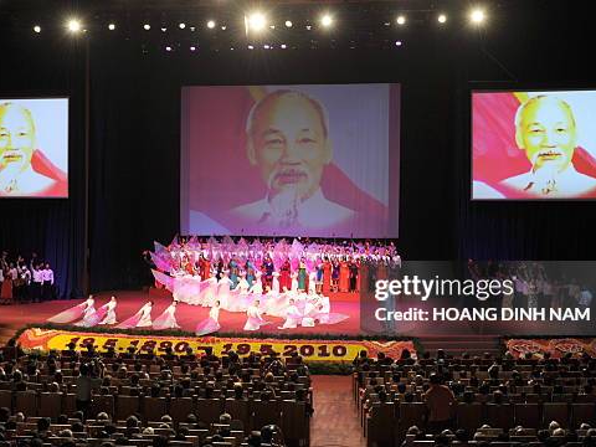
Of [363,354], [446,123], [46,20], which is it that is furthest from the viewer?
[446,123]

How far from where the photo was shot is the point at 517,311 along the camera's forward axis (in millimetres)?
21670

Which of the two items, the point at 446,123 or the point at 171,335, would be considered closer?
the point at 171,335

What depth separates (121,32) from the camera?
24.0 m

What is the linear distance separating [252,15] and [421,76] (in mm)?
8788

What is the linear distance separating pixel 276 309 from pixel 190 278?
12.2 ft

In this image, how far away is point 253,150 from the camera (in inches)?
1136

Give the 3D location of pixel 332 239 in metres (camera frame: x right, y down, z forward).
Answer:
(1.20, 0.55, 28.65)

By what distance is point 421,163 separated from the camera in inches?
1136

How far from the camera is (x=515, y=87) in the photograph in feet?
78.3

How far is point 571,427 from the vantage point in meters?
12.1

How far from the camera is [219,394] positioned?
12.7 m

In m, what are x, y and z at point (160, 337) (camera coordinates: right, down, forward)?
(-3.40, 2.82, 20.12)

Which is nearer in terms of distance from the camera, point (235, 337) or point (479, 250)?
point (235, 337)

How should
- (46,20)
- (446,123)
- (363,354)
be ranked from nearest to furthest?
(363,354) → (46,20) → (446,123)

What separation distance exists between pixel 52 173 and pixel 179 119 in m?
5.73

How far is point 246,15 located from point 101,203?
30.4 feet

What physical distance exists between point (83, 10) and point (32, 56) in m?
4.12

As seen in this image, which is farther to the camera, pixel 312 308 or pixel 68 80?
pixel 68 80

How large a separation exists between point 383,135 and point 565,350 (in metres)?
11.2

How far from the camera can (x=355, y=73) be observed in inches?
1141

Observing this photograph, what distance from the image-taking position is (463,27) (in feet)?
79.4

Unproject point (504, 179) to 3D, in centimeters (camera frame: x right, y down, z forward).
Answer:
(612, -130, 2406)
